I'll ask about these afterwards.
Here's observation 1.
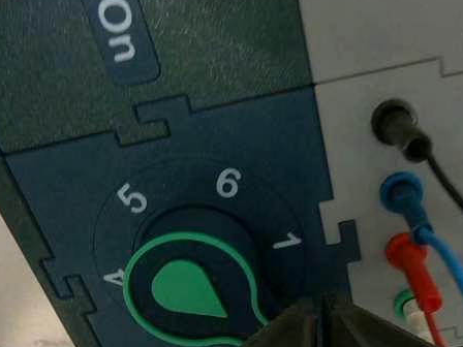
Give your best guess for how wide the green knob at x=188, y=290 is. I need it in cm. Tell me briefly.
1.9 centimeters or so.
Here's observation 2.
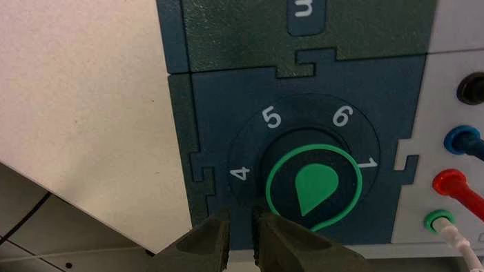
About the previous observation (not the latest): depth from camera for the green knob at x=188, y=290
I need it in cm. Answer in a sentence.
Its depth is about 13.5 centimeters.
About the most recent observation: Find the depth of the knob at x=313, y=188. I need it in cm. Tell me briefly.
Somewhere near 12.5 centimeters.
